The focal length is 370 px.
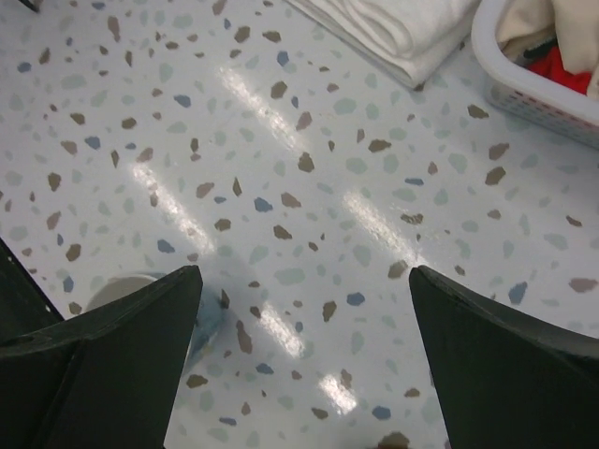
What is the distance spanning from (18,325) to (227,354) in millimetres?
214

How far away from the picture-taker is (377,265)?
330 millimetres

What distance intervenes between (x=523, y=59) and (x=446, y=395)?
24.7cm

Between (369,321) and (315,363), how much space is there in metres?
0.06

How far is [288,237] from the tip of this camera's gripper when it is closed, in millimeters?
193

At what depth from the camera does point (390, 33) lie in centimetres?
30.7

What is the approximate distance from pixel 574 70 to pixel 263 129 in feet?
0.80

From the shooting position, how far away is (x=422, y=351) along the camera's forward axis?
31.8cm

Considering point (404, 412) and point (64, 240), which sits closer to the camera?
point (404, 412)

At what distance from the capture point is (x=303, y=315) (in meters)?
0.33

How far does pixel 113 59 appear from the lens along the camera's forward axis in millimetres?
379

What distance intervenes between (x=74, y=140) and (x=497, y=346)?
42.4 centimetres

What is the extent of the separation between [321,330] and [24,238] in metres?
0.32

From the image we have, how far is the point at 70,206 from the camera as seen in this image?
14.54 inches

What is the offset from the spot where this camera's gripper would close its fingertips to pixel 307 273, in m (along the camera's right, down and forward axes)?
(0.002, 0.022, 0.187)

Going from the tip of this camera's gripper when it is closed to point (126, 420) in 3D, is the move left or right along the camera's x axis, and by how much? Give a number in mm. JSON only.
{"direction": "left", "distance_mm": 44}

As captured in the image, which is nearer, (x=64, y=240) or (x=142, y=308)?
(x=142, y=308)

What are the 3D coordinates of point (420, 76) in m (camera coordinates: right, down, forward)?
(0.101, -0.136, 0.324)

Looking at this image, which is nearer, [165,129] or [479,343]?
[479,343]

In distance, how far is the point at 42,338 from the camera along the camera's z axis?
7.8cm

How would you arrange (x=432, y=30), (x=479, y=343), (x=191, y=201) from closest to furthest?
(x=479, y=343) → (x=432, y=30) → (x=191, y=201)

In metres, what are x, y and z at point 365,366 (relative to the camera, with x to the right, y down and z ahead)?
(0.051, 0.120, 0.323)

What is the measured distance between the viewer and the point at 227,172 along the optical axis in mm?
353

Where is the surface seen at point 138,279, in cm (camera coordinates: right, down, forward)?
(-11.3, 3.3, 24.7)

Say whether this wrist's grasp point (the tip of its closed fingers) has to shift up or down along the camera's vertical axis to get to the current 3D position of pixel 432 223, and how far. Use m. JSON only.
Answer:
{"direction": "up", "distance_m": 0.024}

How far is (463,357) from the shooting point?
0.10m

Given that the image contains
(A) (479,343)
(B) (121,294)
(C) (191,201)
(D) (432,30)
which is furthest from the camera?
(C) (191,201)
